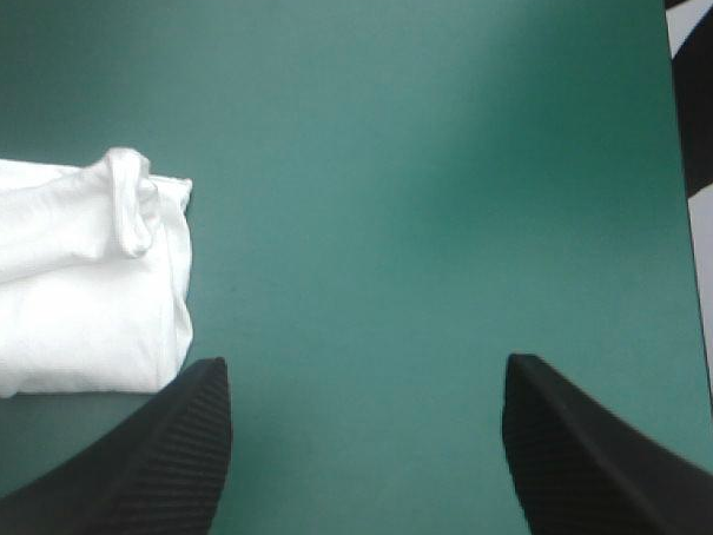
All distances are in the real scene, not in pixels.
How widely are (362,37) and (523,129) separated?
141 millimetres

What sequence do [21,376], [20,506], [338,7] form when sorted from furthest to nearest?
[338,7], [21,376], [20,506]

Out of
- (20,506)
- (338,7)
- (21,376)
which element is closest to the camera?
(20,506)

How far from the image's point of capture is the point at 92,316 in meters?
0.34

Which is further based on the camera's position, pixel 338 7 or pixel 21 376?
pixel 338 7

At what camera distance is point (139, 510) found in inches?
3.11

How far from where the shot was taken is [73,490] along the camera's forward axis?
0.246 ft

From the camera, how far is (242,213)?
14.74 inches

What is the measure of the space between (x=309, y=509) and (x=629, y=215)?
1.036 ft

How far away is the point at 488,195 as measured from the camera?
16.64 inches

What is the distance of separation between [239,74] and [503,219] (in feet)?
0.70

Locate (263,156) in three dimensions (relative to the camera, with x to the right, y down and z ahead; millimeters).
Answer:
(-62, -75, 388)

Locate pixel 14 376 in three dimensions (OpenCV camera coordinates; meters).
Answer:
(-0.180, 0.057, 0.311)

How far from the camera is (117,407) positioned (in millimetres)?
330

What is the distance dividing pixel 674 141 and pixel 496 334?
23.7 cm

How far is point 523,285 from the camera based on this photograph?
412 mm

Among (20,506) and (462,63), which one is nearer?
(20,506)

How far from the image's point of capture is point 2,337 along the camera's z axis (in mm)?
317

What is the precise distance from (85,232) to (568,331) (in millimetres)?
322

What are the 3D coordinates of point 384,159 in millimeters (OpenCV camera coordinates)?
(20, -76, 409)

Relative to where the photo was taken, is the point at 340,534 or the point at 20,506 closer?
the point at 20,506

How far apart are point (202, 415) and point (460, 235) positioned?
324mm

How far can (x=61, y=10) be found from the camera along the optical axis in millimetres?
380
